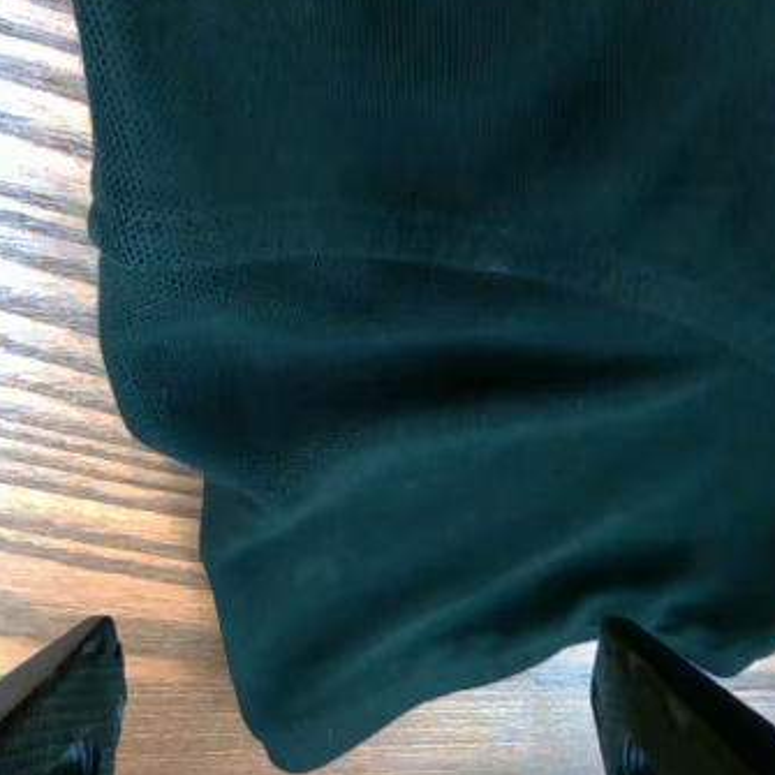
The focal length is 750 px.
| range to the fabric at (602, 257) from gripper tips (millimetres) | 78 |
